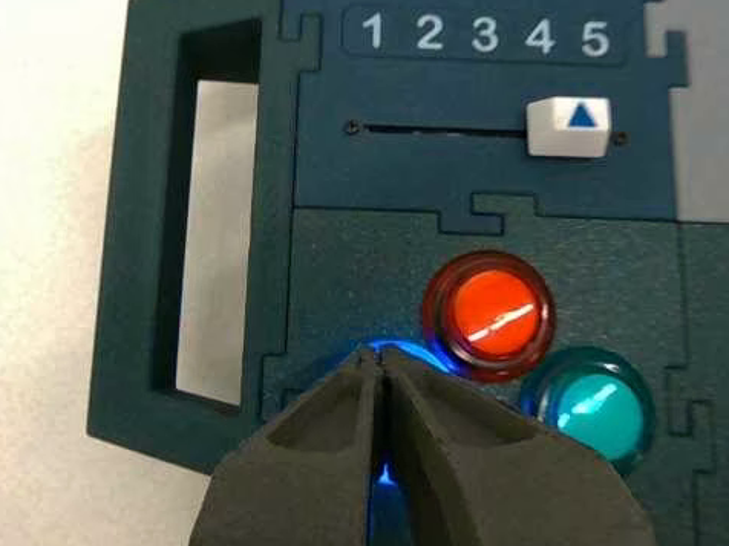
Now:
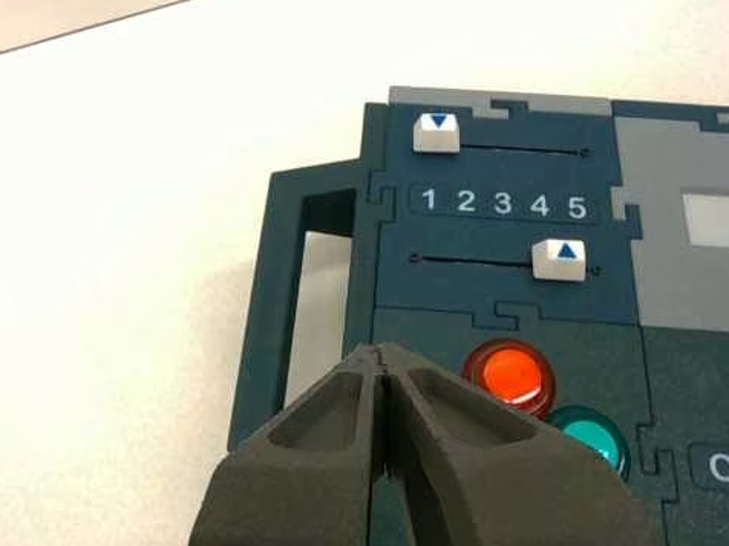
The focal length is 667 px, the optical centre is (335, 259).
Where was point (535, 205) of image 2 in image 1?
[533, 37]
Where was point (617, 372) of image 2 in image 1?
[643, 292]
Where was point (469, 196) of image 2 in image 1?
[434, 25]
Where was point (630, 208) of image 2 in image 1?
[673, 38]
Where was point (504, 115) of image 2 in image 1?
out of view
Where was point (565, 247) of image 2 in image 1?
[581, 109]
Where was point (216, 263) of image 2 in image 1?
[91, 119]
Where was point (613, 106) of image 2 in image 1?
out of view
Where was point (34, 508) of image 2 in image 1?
out of view
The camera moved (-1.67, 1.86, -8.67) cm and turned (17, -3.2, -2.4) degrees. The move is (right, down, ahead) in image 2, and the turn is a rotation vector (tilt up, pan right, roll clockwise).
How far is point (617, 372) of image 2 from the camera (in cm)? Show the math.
Same point in image 1: (643, 292)
Lens distortion: small
Corrected for the turn = (643, 292) rotated by (-17, 3.2, 2.4) degrees = (706, 519)
Shift in y = 519 − 372 = 147 px
Pixels from centre = 519 − 259 = 260 px
Depth = (focal length × move down − pixels from centre × move ahead) / shift = (667 × 1.86 − 260 × (-8.67)) / 147 = (1240.62 − (-2254.2)) / 147 = 3494.82 / 147 = 23.8 cm
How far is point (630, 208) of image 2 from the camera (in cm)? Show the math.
Same point in image 1: (673, 38)
Lens distortion: small
Corrected for the turn = (673, 38) rotated by (-17, 3.2, 2.4) degrees = (708, 255)
Shift in x = 708 − 630 = 78 px
Pixels from centre = 708 − 335 = 373 px
Depth = (focal length × move right − pixels from centre × move ahead) / shift = (667 × (-1.67) − 373 × (-8.67)) / 78 = (-1113.89 − (-3233.91)) / 78 = 2120.02 / 78 = 27.2 cm
